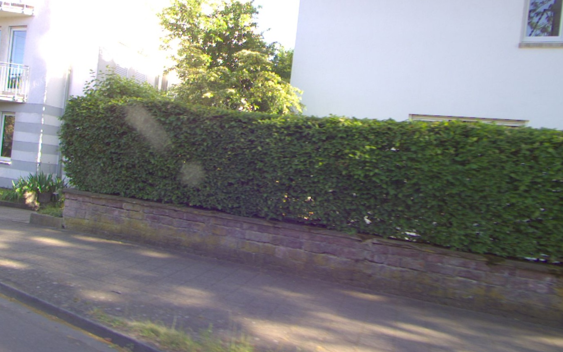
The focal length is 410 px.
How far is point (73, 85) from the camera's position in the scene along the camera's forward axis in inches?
516

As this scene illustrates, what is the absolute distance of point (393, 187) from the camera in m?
5.52

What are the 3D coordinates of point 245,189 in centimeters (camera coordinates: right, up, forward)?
(-54, -19, 609)

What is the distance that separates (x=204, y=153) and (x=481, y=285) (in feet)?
13.1

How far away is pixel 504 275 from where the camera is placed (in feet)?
17.0

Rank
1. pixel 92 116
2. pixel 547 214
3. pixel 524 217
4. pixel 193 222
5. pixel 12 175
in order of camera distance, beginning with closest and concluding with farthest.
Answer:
pixel 547 214, pixel 524 217, pixel 193 222, pixel 92 116, pixel 12 175

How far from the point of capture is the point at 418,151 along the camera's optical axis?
5.42 meters

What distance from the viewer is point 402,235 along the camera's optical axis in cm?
656

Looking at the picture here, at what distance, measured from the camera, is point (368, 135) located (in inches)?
227

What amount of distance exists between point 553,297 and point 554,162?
1.47 metres

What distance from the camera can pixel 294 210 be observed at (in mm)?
5869

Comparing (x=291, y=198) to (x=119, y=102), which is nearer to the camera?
(x=291, y=198)

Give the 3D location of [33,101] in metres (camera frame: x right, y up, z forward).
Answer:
(-7.95, 2.29, 12.60)

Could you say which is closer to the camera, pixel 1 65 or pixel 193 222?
pixel 193 222

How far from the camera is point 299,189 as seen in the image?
19.2 feet

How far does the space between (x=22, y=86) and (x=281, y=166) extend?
11185mm

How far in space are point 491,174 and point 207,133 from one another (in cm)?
378

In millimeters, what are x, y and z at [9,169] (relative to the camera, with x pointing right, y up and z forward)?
(-8919, 204, 12802)

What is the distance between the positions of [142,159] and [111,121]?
917 millimetres

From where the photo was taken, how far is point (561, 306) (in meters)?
5.02

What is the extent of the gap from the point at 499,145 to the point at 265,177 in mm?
2947

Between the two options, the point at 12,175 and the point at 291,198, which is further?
the point at 12,175

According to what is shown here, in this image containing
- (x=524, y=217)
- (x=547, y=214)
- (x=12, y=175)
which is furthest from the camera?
(x=12, y=175)
